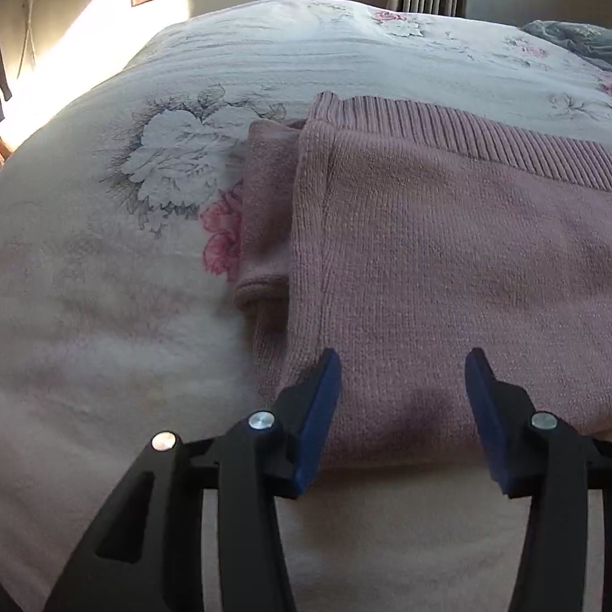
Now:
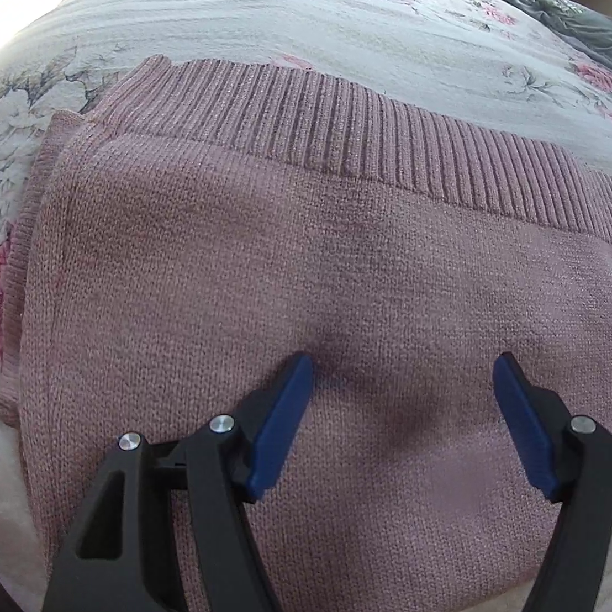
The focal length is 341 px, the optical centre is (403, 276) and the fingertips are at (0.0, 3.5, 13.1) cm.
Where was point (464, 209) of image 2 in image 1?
[547, 178]
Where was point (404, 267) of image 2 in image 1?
[525, 204]
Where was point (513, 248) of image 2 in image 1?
[581, 200]
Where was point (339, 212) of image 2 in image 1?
[484, 177]
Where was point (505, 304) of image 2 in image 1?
[582, 228]
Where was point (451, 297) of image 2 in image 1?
[553, 220]
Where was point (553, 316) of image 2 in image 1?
out of view
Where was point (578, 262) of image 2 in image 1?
out of view
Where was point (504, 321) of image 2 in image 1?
[583, 236]
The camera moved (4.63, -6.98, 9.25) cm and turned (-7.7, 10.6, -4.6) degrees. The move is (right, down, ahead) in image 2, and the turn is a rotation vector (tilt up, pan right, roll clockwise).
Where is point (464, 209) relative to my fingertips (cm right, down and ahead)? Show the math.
Same point in image 1: (547, 178)
Lens distortion: too large to triangulate
Depth by eye ~ 15.8 cm
Right of the camera = (x - centre x) * depth / focal length = (464 - 403) * 15.8 / 341 = 2.8 cm
Down from the camera = (y - centre y) * depth / focal length = (209 - 276) * 15.8 / 341 = -3.1 cm
From the fingertips = (right, down, depth) - fingertips = (2.8, -3.1, 15.8) - (0.0, 3.5, 13.1) = (2.8, -6.6, 2.7) cm
Is that point where the fingertips would close? no
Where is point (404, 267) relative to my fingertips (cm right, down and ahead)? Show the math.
Same point in image 1: (525, 204)
Lens distortion: small
With the camera's turn undone = (525, 204) rotated by (7.7, -10.6, 4.6) degrees = (468, 167)
Shift in y = 167 - 267 = -100 px
Pixels from centre = 167 - 276 = -109 px
Depth = (focal length * move down - pixels from centre * move ahead) / shift = (341 * (-6.98) - (-109) * 9.25) / (-100) = (-2380.18 - (-1008.25)) / (-100) = -1371.93 / (-100) = 13.7 cm
Right of the camera = (x - centre x) * depth / focal length = (404 - 403) * 13.7 / 341 = 0.0 cm
Down from the camera = (y - centre y) * depth / focal length = (267 - 276) * 13.7 / 341 = -0.4 cm
From the fingertips = (right, down, depth) - fingertips = (0.0, -0.4, 13.7) - (0.0, 3.5, 13.1) = (0.0, -3.9, 0.6) cm
Is that point where the fingertips would close? no
